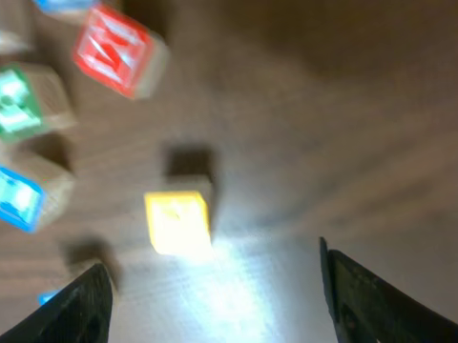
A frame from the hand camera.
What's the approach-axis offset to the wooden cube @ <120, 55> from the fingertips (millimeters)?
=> Approximately 80 millimeters.
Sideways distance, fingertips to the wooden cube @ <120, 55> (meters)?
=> My estimate is 0.041 meters left.
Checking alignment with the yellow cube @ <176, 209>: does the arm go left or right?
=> Hmm, left.
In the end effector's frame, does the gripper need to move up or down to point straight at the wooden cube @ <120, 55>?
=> It's up.
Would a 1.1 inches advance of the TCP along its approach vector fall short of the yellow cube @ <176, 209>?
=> Yes
